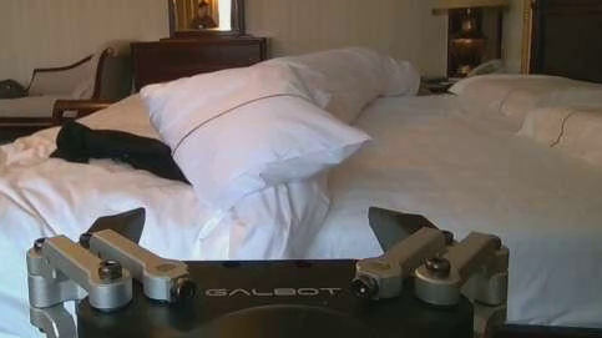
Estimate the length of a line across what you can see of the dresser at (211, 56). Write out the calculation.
Real span ≈ 110.6 cm
Edge pixels: (133, 66), (267, 50)
Span in the image = sqrt((267 - 133)^2 + (66 - 50)^2) = 135 px
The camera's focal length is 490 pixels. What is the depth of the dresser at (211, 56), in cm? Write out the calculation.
Depth = focal length * real span / span in the image = 490 * 110.6 / 135 = 401.4 cm
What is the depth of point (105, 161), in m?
1.148
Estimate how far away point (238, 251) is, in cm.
84.2
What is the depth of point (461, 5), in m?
2.762
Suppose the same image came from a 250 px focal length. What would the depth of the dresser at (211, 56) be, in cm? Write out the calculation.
Depth = focal length * real span / span in the image = 250 * 110.6 / 135 = 204.8 cm
